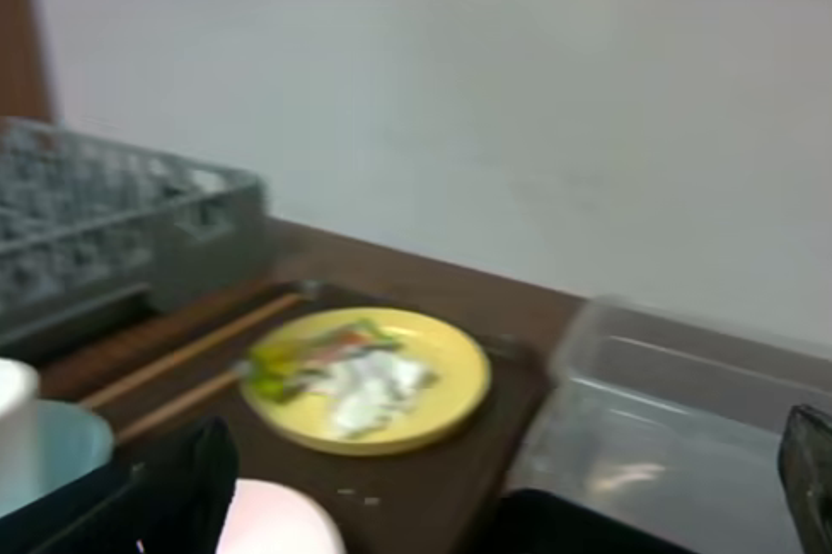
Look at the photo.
Under 70 centimeters from my fingertips to the light blue bowl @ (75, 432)?
[A] Yes
[B] No
A
Please tell me the depth of the yellow plate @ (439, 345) as seen from the camera.
[A] 49.2 centimeters
[B] 230.8 centimeters
[C] 106.6 centimeters
A
Looking at this frame, should the TCP go left to align with the yellow plate?
[A] No
[B] Yes
B
